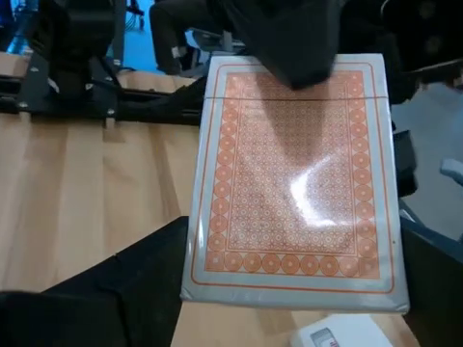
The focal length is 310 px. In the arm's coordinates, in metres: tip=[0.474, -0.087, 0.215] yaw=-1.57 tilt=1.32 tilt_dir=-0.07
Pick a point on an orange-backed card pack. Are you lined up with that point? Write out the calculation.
Orange-backed card pack: at (295, 241)
Going straight down, the gripper lands at: (291, 230)
Gap right in the picture ~ -0.003 m
Gap up in the picture ~ -0.015 m
Picture right, in the arm's axes = (cos(yaw), sin(yaw)) = (cos(-1.57), sin(-1.57)) = (0.001, -1.000)
Picture up, in the arm's axes = (-sin(yaw), cos(yaw)) = (1.000, 0.001)
Move = gap right * picture right + gap up * picture up = -0.003 * (0.001, -1.000) + (-0.015) * (1.000, 0.001) = (-0.015, 0.003) m
Target = tip + move = (0.474, -0.087) + (-0.015, 0.003) = (0.459, -0.084) m
Distance to move = sqrt((-0.015)**2 + 0.003**2) = 0.015 m
Lined up (within 0.02 m)? 0.015 < 0.02, so yes
